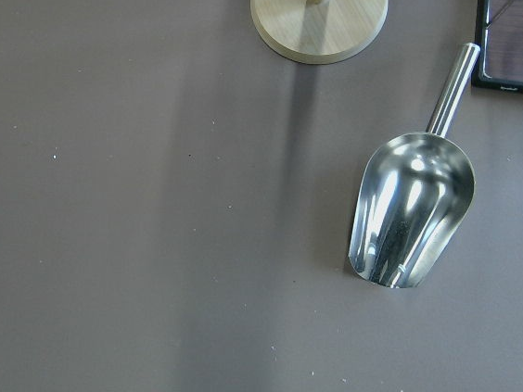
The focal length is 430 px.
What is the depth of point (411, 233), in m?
0.40
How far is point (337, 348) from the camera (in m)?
0.40
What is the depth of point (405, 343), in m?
0.40
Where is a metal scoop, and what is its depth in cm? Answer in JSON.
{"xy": [418, 183], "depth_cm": 40.6}
